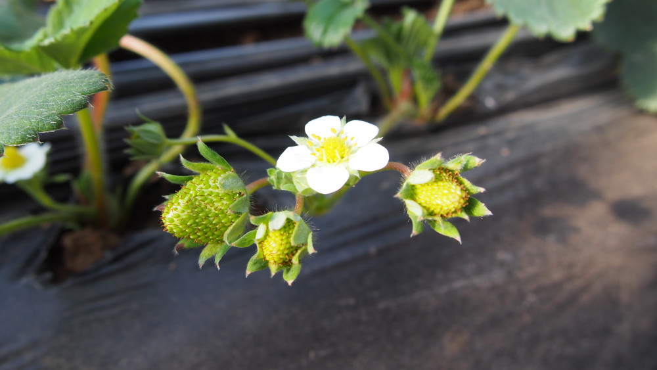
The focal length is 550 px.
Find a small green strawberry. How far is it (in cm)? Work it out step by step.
Position in the image: (207, 207)
Edges: (202, 265), (209, 149)
Apparent span = √((209 - 202)² + (265 - 149)²) = 116 px
True span ≈ 2.7 cm
Distance from the camera = focal length · true span / apparent span = 550 · 2.7 / 116 = 12.8 cm
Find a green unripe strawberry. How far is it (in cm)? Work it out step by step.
Position in the image: (441, 194)
Edges: (410, 219), (483, 161)
Apparent span = √((483 - 410)² + (219 - 161)²) = 93 px
True span ≈ 2.1 cm
Distance from the camera = focal length · true span / apparent span = 550 · 2.1 / 93 = 12.4 cm
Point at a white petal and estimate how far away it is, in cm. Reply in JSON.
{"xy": [327, 179], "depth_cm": 12.3}
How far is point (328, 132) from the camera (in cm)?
13.3
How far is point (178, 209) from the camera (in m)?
0.123
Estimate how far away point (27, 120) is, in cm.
12.4
